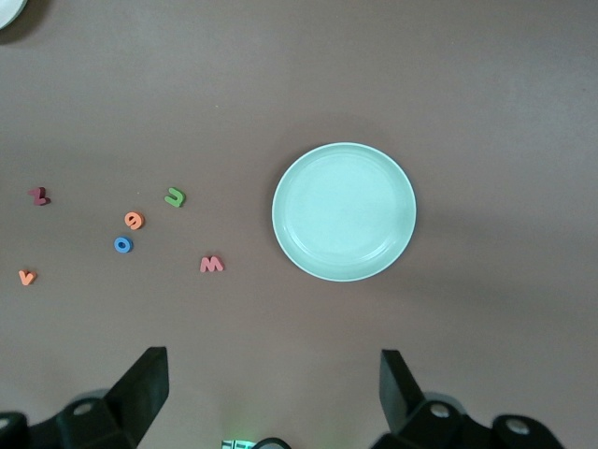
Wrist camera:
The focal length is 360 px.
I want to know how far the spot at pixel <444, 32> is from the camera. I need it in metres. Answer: 0.449
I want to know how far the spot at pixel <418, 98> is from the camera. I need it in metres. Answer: 0.474
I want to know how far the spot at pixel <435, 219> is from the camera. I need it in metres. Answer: 0.519
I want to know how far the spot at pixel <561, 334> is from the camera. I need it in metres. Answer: 0.560
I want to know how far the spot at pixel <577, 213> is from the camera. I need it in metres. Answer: 0.505
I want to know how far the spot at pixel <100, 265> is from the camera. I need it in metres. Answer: 0.574
